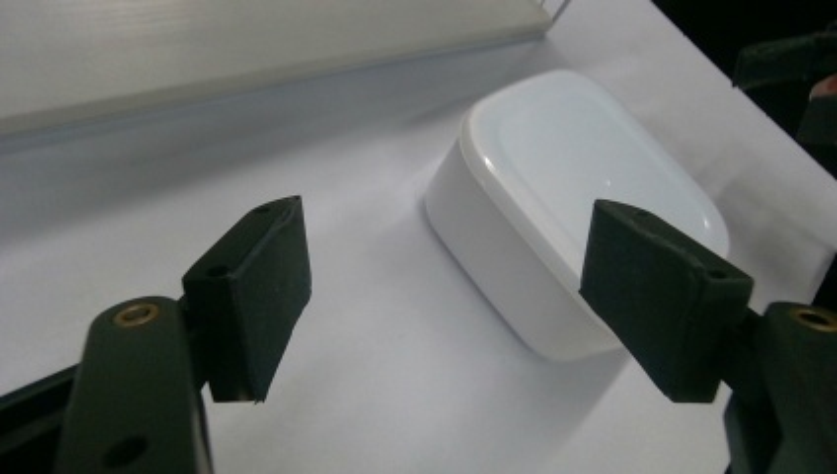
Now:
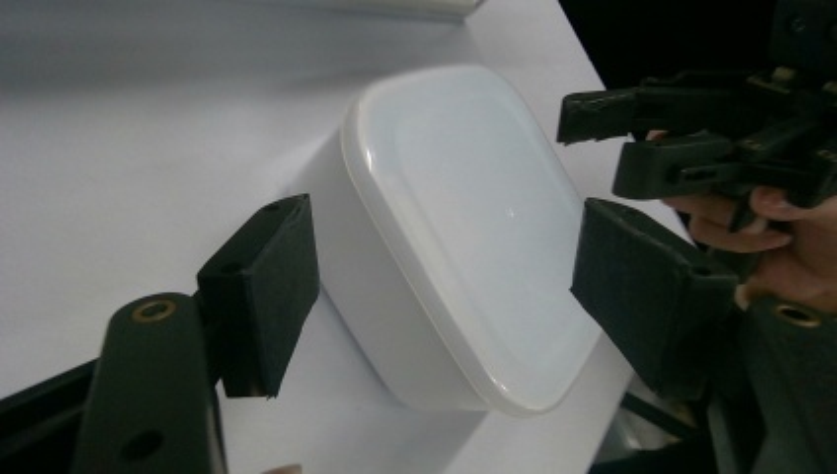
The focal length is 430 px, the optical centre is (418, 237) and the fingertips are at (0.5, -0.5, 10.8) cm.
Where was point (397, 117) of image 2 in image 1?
[502, 124]
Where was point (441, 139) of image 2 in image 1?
[539, 135]
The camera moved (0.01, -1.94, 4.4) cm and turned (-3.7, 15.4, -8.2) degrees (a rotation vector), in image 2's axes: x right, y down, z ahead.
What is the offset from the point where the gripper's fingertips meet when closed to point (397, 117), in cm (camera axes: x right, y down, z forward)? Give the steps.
Match in image 1: (502, 124)
Lens distortion: small
Corrected for the turn = (502, 124) rotated by (3.7, -15.4, 8.2) degrees = (403, 101)
Parallax in y = 101 − 117 = -16 px
Pixels from centre = 101 − 237 = -136 px
Depth = (focal length × move down − pixels from centre × move ahead) ÷ parallax = (430 × (-1.94) − (-136) × 4.4) ÷ (-16) = (-834.2 − (-598.4)) ÷ (-16) = -235.8 ÷ (-16) = 14.7 cm
Right of the camera = (x − centre x) × depth ÷ focal length = (397 − 418) × 14.7 ÷ 430 = -0.7 cm
Down from the camera = (y − centre y) × depth ÷ focal length = (117 − 237) × 14.7 ÷ 430 = -4.1 cm
From the fingertips = (right, down, depth) − fingertips = (-0.7, -4.1, 14.7) − (0.5, -0.5, 10.8) = (-1.2, -3.6, 3.9) cm
Between the fingers? no
